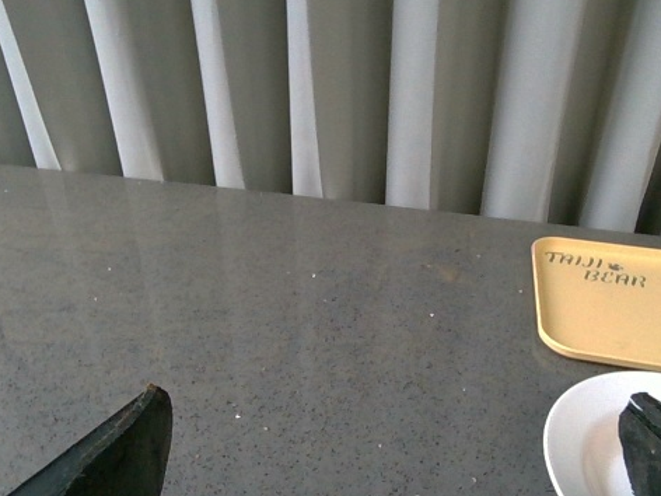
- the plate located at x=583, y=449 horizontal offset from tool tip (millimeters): right 157
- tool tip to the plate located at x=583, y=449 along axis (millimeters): 197
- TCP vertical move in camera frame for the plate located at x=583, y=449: down
